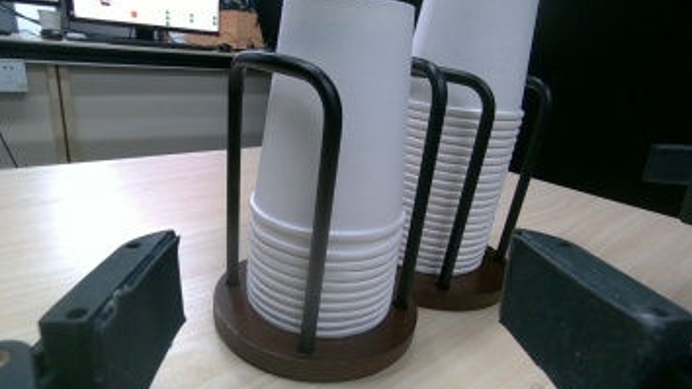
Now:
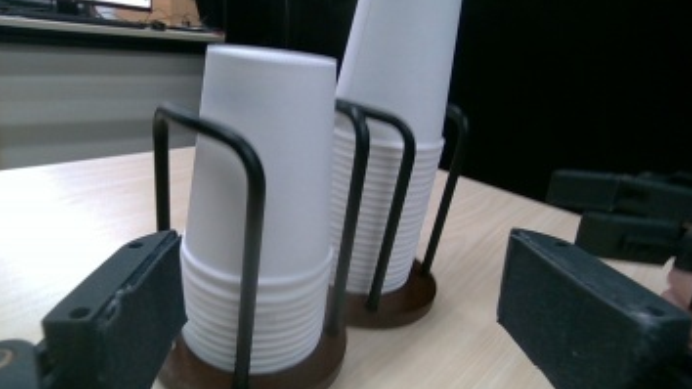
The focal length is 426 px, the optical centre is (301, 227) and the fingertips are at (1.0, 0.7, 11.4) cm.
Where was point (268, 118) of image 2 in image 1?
[345, 58]
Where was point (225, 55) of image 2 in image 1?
out of view
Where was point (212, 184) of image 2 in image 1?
[286, 133]
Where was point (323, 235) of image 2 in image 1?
[398, 191]
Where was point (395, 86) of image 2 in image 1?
[473, 49]
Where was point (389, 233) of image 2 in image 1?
[463, 207]
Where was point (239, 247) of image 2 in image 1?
[311, 194]
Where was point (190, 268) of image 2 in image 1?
[260, 224]
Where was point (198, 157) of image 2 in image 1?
[272, 108]
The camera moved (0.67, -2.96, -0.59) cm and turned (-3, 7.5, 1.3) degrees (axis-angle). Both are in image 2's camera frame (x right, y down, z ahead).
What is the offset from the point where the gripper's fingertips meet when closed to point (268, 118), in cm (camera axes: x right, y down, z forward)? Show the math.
Same point in image 1: (345, 58)
Lens distortion: small
With the camera's turn undone = (345, 58) rotated by (3, -7.5, -1.3) degrees = (285, 32)
Shift in y = 32 - 118 = -86 px
Pixels from centre = 32 - 227 = -195 px
Depth = (focal length × move down - pixels from centre × move ahead) / shift = (426 × (-2.96) - (-195) × (-0.59)) / (-86) = (-1260.96 - 115.05) / (-86) = -1376.01 / (-86) = 16.0 cm
Right of the camera = (x - centre x) × depth / focal length = (268 - 301) × 16.0 / 426 = -1.2 cm
Down from the camera = (y - centre y) × depth / focal length = (118 - 227) × 16.0 / 426 = -4.1 cm
Offset = (right, down, depth) - fingertips = (-1.2, -4.1, 16.0) - (1.0, 0.7, 11.4) = (-2.2, -4.8, 4.6) cm
Would the fingertips close on that exact spot? no
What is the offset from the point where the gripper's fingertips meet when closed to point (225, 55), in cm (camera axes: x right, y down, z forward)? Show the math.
Same point in image 1: out of view, so can't triangulate
Depth by eye ≈ 15.4 cm
Right of the camera = (x - centre x) × depth / focal length = (225 - 301) × 15.4 / 426 = -2.7 cm
Down from the camera = (y - centre y) × depth / focal length = (55 - 227) × 15.4 / 426 = -6.2 cm
Offset = (right, down, depth) - fingertips = (-2.7, -6.2, 15.4) - (1.0, 0.7, 11.4) = (-3.7, -6.9, 4.0) cm
Would the fingertips close on that exact spot? no
